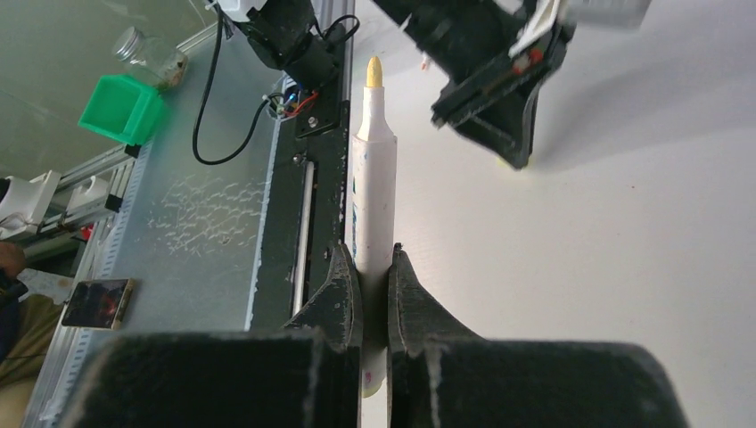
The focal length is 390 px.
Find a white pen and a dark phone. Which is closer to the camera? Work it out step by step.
White pen: at (373, 142), depth ≈ 9.7 cm
Dark phone: at (98, 302), depth ≈ 59.9 cm
Depths: 9.7 < 59.9
Closer to the camera: white pen
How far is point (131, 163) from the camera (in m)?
0.763
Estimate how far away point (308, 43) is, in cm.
49.9
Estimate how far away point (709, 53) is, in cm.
32.0
